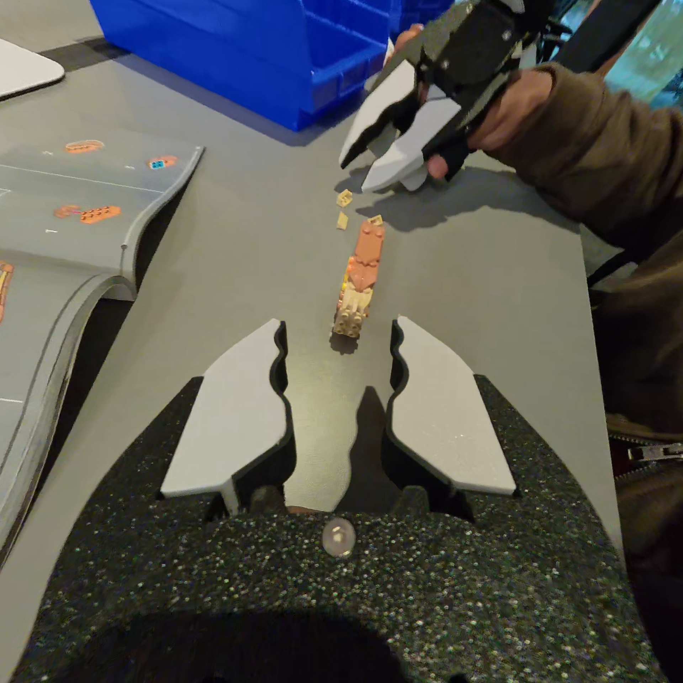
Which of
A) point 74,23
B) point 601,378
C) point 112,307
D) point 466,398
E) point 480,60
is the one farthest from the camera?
point 74,23

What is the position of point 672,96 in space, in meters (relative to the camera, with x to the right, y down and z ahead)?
(3.977, -2.940, 3.440)

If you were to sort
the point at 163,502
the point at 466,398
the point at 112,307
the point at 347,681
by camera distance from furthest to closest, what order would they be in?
1. the point at 112,307
2. the point at 466,398
3. the point at 163,502
4. the point at 347,681

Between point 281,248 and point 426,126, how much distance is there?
0.497ft

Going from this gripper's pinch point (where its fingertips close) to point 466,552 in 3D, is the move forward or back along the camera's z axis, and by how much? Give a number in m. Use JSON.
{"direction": "back", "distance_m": 0.097}

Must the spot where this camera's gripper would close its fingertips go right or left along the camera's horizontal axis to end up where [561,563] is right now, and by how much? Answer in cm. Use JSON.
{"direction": "right", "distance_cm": 3.9}

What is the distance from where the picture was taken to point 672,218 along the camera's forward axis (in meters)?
0.294

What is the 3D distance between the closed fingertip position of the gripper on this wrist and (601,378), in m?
0.243

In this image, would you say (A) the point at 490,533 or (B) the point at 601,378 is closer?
(A) the point at 490,533

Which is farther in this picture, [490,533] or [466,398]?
[466,398]

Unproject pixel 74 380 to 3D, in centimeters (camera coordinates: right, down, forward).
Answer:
(-14.0, 2.0, 15.0)

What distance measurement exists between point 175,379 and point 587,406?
27.5cm

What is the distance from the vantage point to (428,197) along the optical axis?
309mm

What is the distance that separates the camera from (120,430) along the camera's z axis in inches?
5.63

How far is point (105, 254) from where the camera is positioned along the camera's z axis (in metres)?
0.171

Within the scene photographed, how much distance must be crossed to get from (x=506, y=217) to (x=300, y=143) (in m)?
0.240

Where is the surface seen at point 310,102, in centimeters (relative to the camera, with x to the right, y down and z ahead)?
(-3.1, -24.0, 28.9)

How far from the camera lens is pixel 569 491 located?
0.060m

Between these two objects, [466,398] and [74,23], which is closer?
[466,398]

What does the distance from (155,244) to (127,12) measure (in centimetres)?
31.1

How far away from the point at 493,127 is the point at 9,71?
45.5 centimetres

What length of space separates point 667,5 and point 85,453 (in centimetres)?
620.3

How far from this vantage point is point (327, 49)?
0.404 metres

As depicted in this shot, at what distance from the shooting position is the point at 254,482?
0.219 feet

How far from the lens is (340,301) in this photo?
0.600ft

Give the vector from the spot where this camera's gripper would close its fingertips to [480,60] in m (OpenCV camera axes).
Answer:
(0.105, -0.200, 0.069)

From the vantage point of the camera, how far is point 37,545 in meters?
0.116
